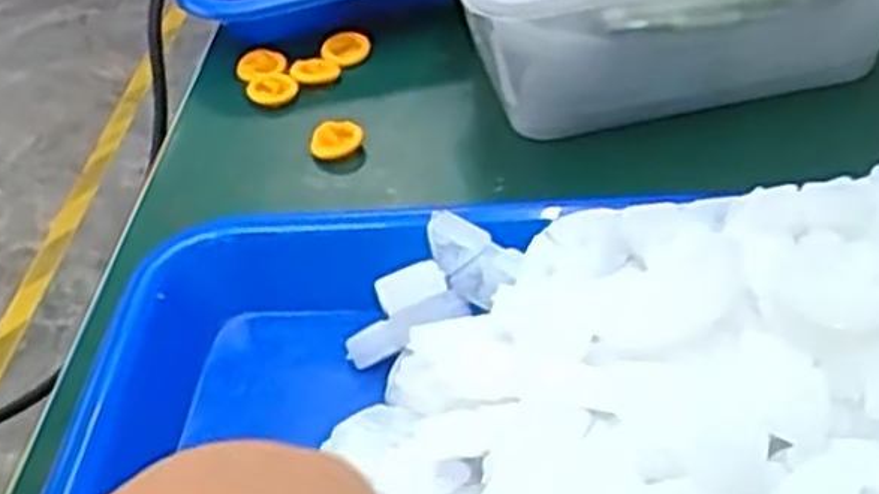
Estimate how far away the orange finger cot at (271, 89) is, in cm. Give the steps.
Endpoints: (244, 91), (299, 91)
Physical size ~ 2.2 cm
Size in the image = 299 - 244 = 55 px
Focal length ~ 1090 px
Depth = focal length * physical size / size in the image = 1090 * 2.2 / 55 = 43.6 cm
